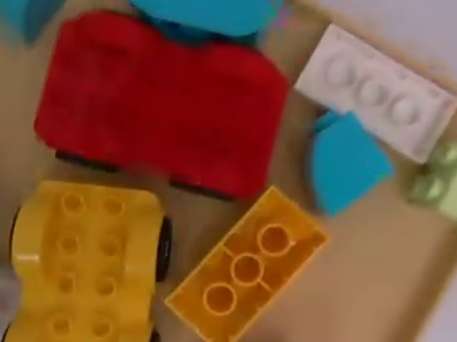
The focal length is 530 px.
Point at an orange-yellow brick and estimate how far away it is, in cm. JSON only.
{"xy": [247, 269], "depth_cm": 21.5}
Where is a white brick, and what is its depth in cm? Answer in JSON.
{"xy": [376, 93], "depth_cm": 22.7}
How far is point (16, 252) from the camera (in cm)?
20.3
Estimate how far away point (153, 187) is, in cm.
23.4
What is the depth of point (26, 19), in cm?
21.6
